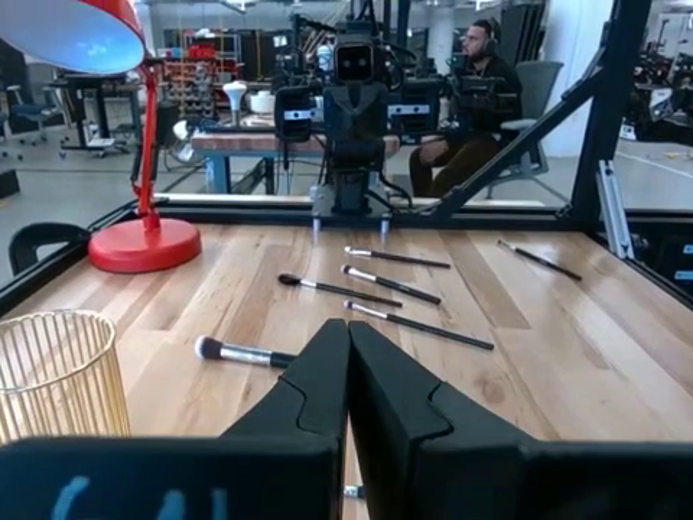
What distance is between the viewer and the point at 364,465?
3.39 inches

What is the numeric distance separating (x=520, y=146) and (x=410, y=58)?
0.21 metres

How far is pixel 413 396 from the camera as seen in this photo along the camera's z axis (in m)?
0.07

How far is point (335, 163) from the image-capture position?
71.6 centimetres

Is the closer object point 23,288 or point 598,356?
point 598,356

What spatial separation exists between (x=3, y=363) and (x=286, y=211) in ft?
1.77

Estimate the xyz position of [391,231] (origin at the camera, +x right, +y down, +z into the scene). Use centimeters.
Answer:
(6.9, -4.3, 73.6)

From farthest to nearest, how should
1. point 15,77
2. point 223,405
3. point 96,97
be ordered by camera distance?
point 96,97 → point 15,77 → point 223,405

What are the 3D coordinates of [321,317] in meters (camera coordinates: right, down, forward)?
(-0.027, 0.059, 0.484)

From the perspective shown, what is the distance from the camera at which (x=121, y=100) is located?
5314mm

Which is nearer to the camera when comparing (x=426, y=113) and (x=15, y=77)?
(x=426, y=113)

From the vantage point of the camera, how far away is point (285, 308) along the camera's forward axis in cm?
49.8

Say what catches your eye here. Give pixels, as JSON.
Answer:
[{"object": "person", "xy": [478, 58]}]

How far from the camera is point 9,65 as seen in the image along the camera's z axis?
4.32 meters

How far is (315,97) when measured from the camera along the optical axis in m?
0.57

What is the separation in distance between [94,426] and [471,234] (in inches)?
24.01

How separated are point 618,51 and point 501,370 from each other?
50.3 cm

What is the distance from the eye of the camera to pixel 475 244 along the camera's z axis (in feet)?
2.29
